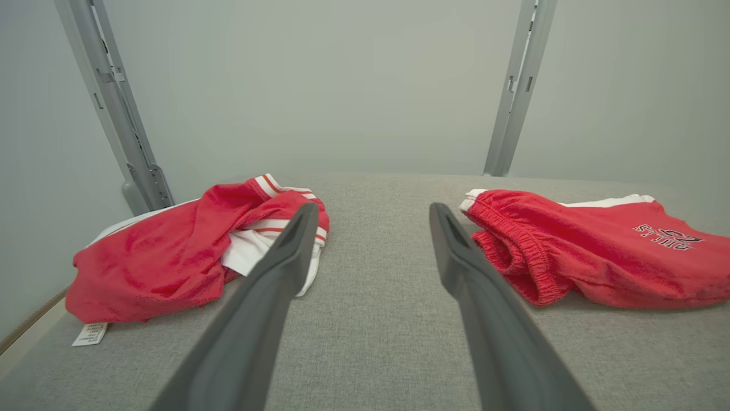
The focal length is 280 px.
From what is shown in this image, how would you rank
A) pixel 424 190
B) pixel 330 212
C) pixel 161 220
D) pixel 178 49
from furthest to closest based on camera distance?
pixel 178 49 > pixel 424 190 > pixel 330 212 > pixel 161 220

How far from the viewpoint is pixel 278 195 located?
0.976ft

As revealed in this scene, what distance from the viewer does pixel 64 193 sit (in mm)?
526

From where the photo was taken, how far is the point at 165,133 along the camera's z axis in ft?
2.533

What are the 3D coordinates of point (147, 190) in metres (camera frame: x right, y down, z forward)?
(-0.617, -0.018, 0.774)

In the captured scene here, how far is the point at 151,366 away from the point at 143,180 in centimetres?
74.1

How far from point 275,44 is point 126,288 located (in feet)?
2.025

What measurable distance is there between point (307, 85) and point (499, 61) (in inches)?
18.40

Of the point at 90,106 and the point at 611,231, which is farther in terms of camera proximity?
the point at 90,106

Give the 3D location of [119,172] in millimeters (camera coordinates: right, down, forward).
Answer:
(-608, -62, 668)

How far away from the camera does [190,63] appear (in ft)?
2.221

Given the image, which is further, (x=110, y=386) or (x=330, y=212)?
(x=330, y=212)

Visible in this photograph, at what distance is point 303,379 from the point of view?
0.195 meters

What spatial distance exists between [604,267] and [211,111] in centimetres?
84.4

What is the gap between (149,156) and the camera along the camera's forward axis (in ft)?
2.590

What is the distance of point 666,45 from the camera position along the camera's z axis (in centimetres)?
61.0

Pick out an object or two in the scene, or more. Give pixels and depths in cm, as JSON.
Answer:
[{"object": "pale wall", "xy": [320, 75], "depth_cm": 68.3}]

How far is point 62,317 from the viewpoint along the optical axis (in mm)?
244
